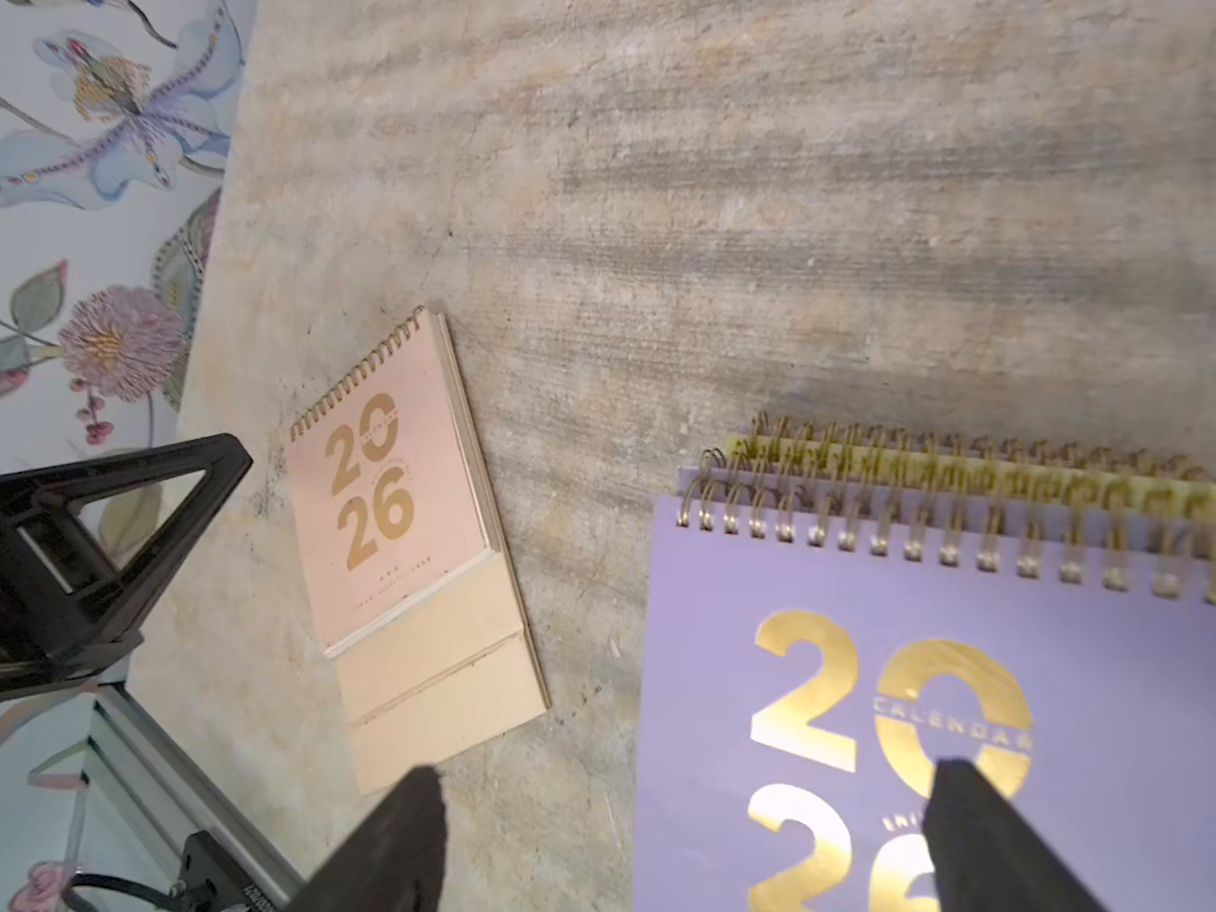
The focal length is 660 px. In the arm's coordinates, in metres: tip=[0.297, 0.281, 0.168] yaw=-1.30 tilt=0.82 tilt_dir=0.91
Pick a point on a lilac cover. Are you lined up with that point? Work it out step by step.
Lilac cover: at (1150, 678)
Spot straight below the gripper: (869, 703)
Gap right in the picture ~ 0.059 m
Gap up in the picture ~ 0.012 m
Picture right, in the arm's axes = (cos(yaw), sin(yaw)) = (cos(-1.30), sin(-1.30)) = (0.267, -0.964)
Picture up, in the arm's axes = (-sin(yaw), cos(yaw)) = (0.964, 0.267)
Move = gap right * picture right + gap up * picture up = 0.059 * (0.267, -0.964) + 0.012 * (0.964, 0.267) = (0.027, -0.054) m
Goal = tip + move = (0.297, 0.281) + (0.027, -0.054) = (0.324, 0.227) m
Distance to move = sqrt(0.027**2 + (-0.054)**2) = 0.060 m
Lined up (within 0.02 m)? 0.060 >= 0.02, so no
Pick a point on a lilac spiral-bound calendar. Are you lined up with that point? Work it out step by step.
Lilac spiral-bound calendar: at (1018, 607)
Spot straight below the gripper: (869, 703)
Gap right in the picture ~ 0.036 m
Gap up in the picture ~ 0.024 m
Picture right, in the arm's axes = (cos(yaw), sin(yaw)) = (cos(-1.30), sin(-1.30)) = (0.267, -0.964)
Picture up, in the arm's axes = (-sin(yaw), cos(yaw)) = (0.964, 0.267)
Move = gap right * picture right + gap up * picture up = 0.036 * (0.267, -0.964) + 0.024 * (0.964, 0.267) = (0.033, -0.028) m
Goal = tip + move = (0.297, 0.281) + (0.033, -0.028) = (0.330, 0.253) m
Distance to move = sqrt(0.033**2 + (-0.028)**2) = 0.043 m
Lined up (within 0.02 m)? 0.043 >= 0.02, so no
